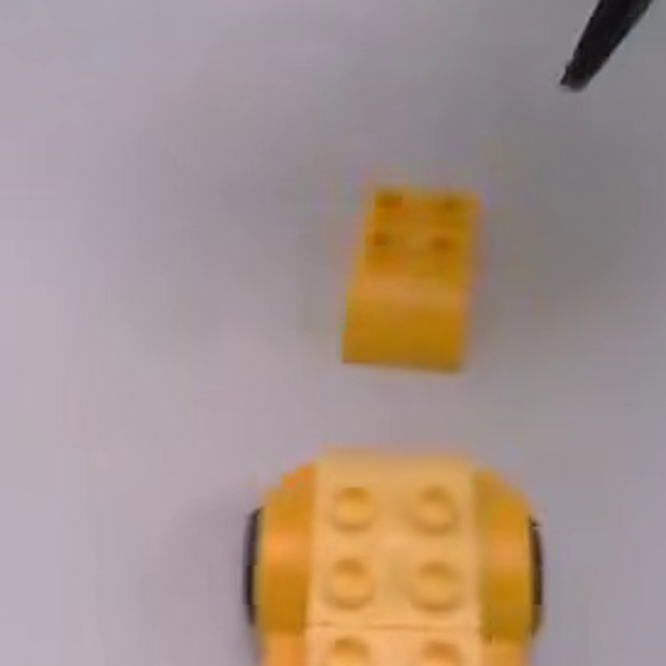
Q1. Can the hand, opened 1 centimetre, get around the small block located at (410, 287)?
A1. Nope.

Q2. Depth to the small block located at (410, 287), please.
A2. 24.6 centimetres.

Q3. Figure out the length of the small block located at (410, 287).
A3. 4.9 centimetres.

